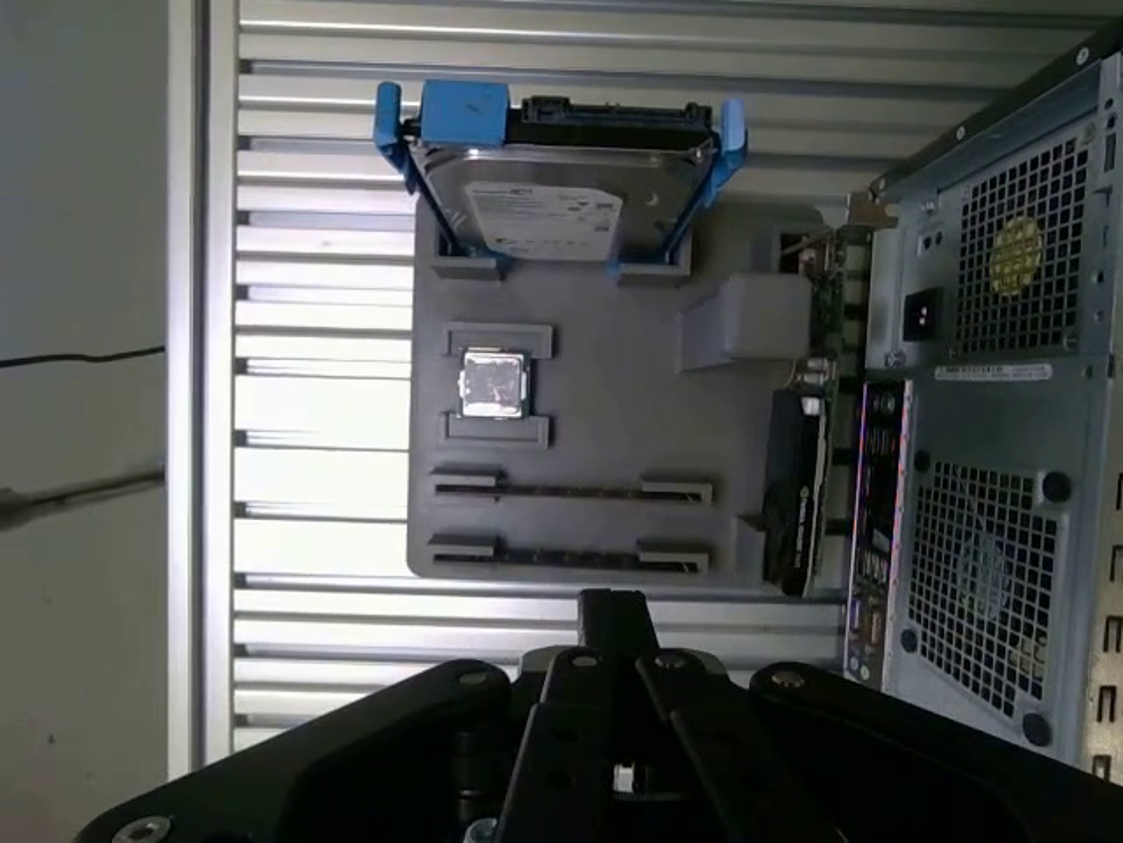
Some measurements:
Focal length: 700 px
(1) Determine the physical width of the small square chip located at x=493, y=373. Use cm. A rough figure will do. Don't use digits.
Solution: Four centimetres.
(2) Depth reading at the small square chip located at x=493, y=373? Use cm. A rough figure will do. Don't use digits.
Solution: Thirty-six centimetres.
